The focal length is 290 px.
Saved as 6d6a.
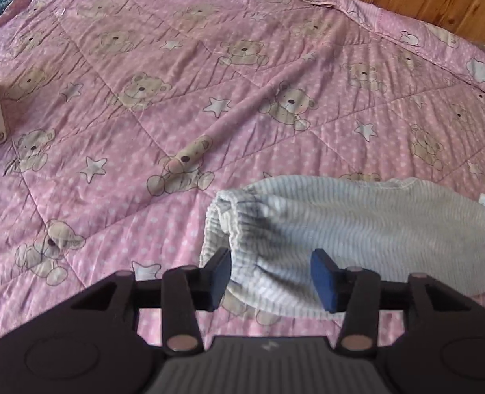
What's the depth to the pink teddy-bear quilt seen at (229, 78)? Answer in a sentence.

The distance from the camera to the pink teddy-bear quilt seen at (229, 78) is 31.3 cm.

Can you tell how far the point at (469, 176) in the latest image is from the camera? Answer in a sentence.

The distance from the camera to the point at (469, 176) in the latest image comes out to 29.2 cm.

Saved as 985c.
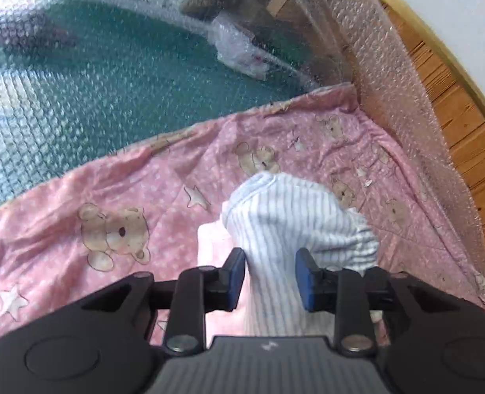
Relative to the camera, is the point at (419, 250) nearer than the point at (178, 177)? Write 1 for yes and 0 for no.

0

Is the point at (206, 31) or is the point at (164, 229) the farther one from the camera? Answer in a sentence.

Between the point at (206, 31) and the point at (164, 229), the object deeper in the scene is the point at (206, 31).

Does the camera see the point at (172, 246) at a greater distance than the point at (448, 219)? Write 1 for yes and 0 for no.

0

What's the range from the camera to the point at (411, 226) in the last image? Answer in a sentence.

The estimated depth of the point at (411, 226) in the last image from the camera is 45.3 cm.

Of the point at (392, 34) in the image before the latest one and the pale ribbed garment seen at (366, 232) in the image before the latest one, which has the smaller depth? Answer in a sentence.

Of the point at (392, 34) in the image before the latest one and the pale ribbed garment seen at (366, 232) in the image before the latest one, the one in front from the camera's view is the pale ribbed garment seen at (366, 232) in the image before the latest one.

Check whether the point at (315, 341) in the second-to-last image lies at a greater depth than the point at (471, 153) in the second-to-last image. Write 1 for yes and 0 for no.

0

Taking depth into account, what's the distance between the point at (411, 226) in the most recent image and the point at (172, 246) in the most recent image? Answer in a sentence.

The actual distance between the point at (411, 226) in the most recent image and the point at (172, 246) in the most recent image is close to 41.2 cm.

